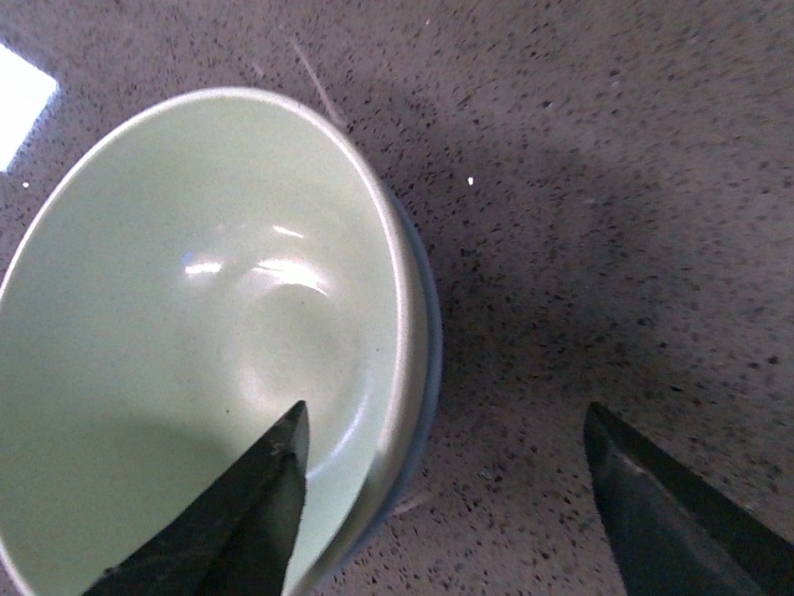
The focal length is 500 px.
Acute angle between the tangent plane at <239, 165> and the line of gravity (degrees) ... 15 deg
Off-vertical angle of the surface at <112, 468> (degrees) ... 25 deg
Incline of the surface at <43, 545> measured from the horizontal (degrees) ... 83 deg
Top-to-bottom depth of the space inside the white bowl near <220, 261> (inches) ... 2.6 inches
